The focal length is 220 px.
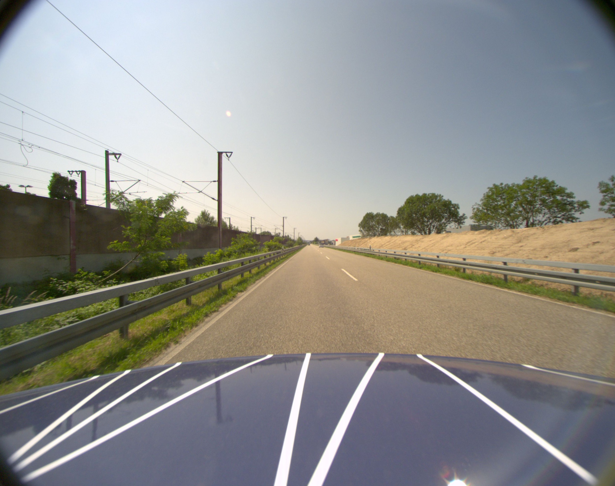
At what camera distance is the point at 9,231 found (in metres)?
7.10

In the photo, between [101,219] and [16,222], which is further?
[101,219]

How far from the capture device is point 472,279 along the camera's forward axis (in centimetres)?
961

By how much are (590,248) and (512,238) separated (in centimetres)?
423

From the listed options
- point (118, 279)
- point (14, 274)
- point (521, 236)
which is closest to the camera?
point (14, 274)

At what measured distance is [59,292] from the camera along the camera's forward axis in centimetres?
670

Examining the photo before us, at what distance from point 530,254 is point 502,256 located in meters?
1.15

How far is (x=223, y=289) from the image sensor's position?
27.1 feet

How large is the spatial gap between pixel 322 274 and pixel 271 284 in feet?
11.0

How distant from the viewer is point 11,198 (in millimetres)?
7146

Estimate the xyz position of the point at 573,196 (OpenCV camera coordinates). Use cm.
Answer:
(3172, -588, 2588)

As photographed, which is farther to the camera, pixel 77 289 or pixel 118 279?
pixel 118 279

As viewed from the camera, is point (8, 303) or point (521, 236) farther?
point (521, 236)

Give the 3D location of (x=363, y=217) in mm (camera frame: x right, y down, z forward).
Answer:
(17486, -9062, 68853)

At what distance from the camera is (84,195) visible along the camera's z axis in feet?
112

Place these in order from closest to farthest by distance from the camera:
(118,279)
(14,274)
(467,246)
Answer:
(14,274), (118,279), (467,246)

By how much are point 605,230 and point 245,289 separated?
14.5 m

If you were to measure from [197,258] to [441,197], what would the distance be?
41.7 meters

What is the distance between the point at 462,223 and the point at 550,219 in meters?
16.0

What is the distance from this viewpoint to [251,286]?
8544mm

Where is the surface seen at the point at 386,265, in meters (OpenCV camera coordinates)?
(5.26, 1.39, 14.66)

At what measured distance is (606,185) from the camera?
16.9 m

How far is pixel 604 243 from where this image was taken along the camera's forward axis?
8.07 metres
